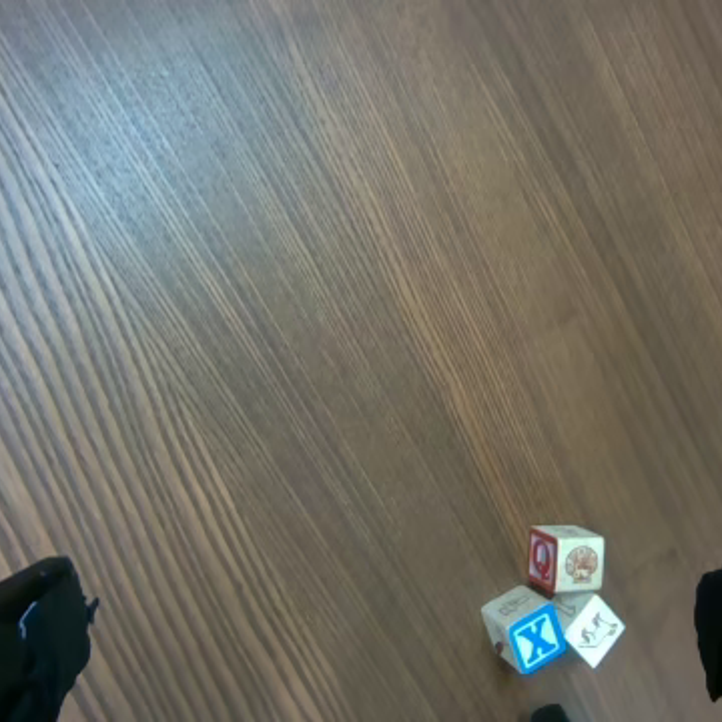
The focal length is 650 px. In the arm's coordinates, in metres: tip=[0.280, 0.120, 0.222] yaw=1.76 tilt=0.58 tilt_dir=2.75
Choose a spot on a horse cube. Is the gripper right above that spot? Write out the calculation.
Horse cube: pixel (518, 614)
Where the gripper would land: (232, 440)
Offset right in the picture ≈ 0.148 m
Offset up in the picture ≈ -0.094 m
Picture right, in the arm's axes = (cos(yaw), sin(yaw)) = (cos(1.76), sin(1.76)) = (-0.188, 0.982)
Picture up, in the arm's axes = (-sin(yaw), cos(yaw)) = (-0.982, -0.188)
Move = offset right × picture right + offset up × picture up = 0.148 × (-0.188, 0.982) + (-0.094) × (-0.982, -0.188) = (0.064, 0.163) m
Goal = tip + move = (0.280, 0.120) + (0.064, 0.163) = (0.344, 0.283) m
Length of the move = √(0.064² + 0.163²) = 0.175 m
Lined up (within 0.02 m)? 0.175 ≥ 0.02, so no
